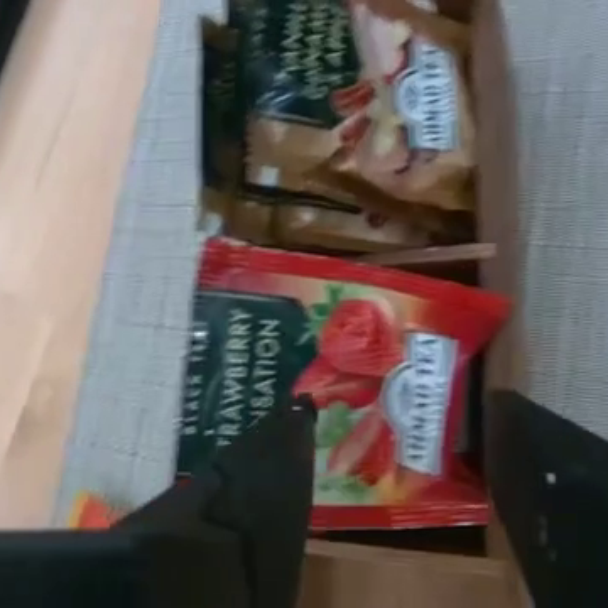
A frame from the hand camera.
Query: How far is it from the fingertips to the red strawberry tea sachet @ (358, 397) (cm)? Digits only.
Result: 1.7
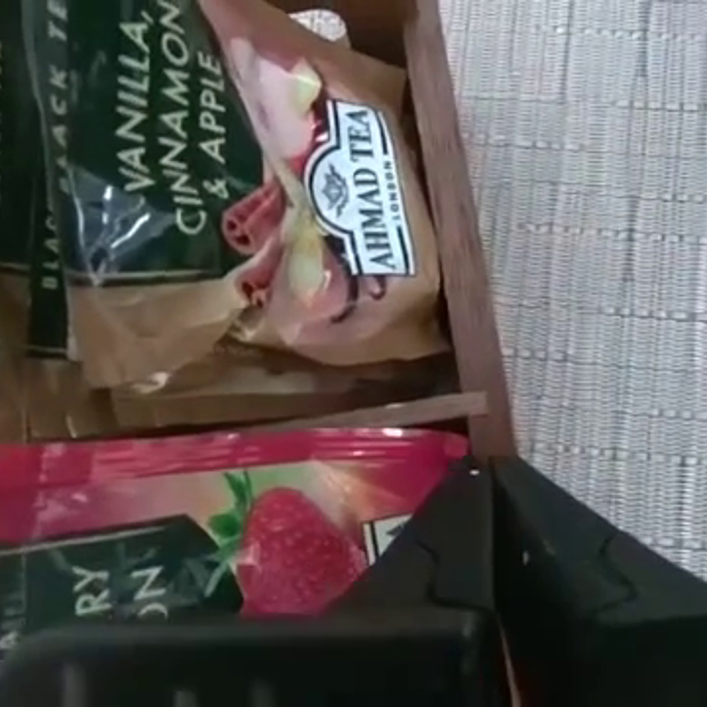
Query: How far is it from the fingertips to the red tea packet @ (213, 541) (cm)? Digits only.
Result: 4.5
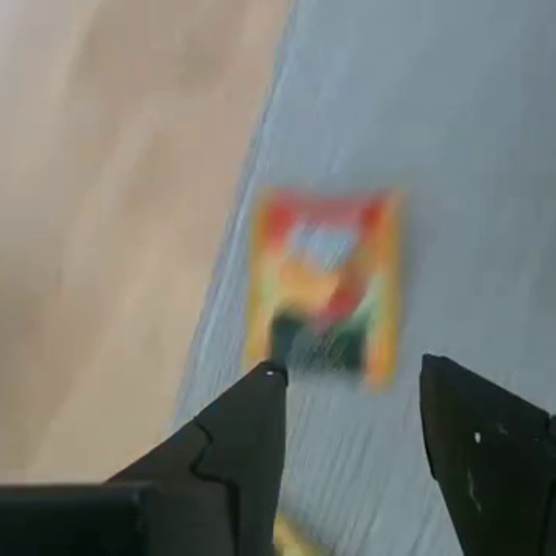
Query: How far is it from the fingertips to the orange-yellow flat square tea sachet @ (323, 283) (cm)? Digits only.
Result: 10.6
